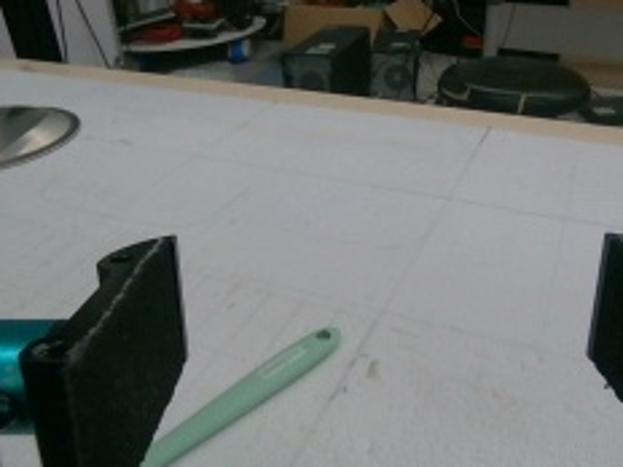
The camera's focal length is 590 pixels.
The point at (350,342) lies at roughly twenty-seven centimetres from the camera.
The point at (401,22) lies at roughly two hundred seventy-two centimetres from the camera.
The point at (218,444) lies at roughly twenty-three centimetres from the camera.
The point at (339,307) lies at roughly twenty-nine centimetres from the camera.
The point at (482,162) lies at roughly forty-three centimetres from the camera.
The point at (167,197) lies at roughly forty centimetres from the camera.
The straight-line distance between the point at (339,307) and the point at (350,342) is three centimetres.
